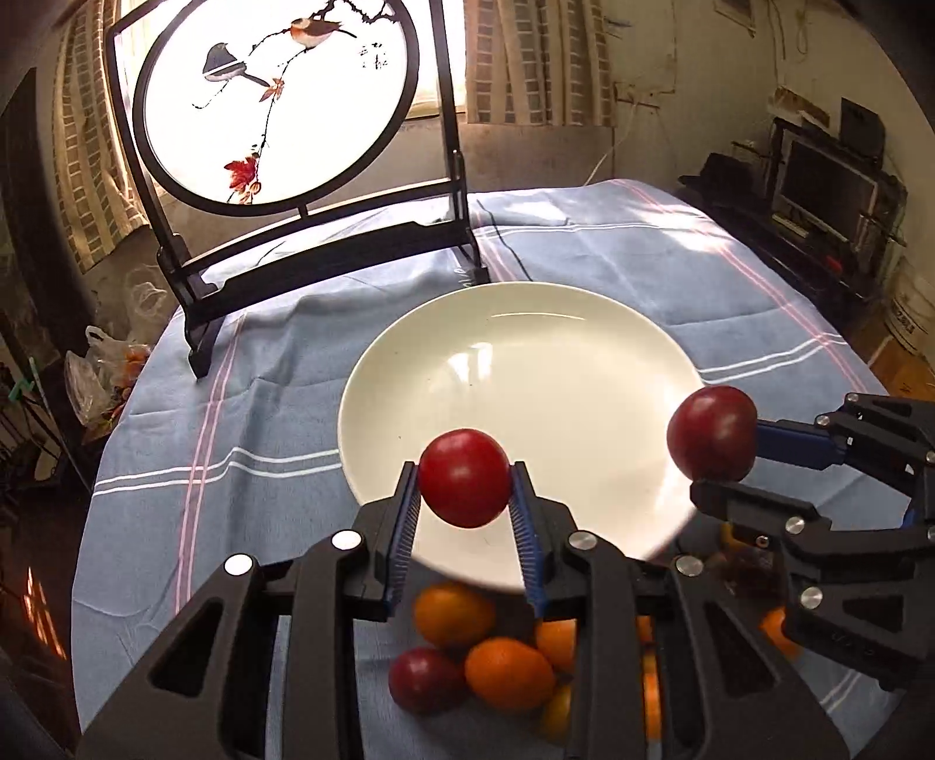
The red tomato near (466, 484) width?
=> 2.9 cm.
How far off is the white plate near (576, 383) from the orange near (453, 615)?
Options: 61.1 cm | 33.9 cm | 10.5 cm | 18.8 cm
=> 18.8 cm
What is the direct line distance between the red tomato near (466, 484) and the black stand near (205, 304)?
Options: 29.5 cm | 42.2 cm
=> 42.2 cm
